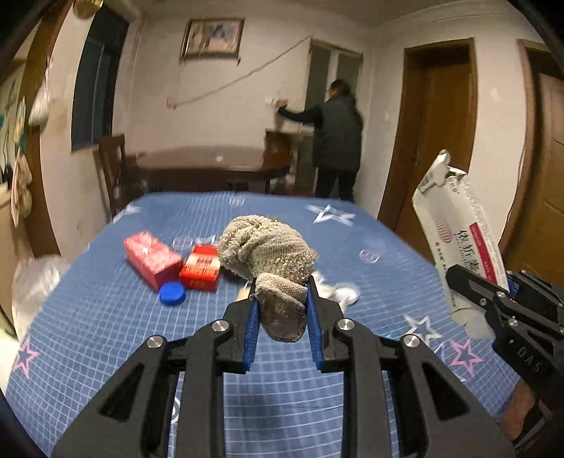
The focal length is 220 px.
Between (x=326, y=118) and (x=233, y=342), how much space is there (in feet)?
5.973

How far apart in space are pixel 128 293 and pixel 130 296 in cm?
1.1

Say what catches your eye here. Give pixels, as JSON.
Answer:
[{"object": "table", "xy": [106, 335]}]

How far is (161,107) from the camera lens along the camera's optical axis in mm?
1669

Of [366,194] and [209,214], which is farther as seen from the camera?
[366,194]

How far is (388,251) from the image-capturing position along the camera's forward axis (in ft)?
1.540

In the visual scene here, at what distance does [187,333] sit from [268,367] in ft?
0.339

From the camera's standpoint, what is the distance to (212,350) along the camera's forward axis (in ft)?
0.206

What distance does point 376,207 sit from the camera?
224.7 centimetres

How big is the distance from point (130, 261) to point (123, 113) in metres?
2.238

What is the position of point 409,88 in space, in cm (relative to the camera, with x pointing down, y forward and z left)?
(-147.2, 154.2, -127.2)

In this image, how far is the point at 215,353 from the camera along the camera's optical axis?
0.063 meters

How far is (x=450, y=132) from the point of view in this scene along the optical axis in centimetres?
136.6

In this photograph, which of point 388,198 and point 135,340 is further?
point 388,198

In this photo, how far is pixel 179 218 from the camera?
1.638ft

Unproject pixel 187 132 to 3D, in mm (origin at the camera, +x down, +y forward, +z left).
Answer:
(-1021, 1869, 975)

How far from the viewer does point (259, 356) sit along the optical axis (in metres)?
0.212

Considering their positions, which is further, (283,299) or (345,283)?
(345,283)
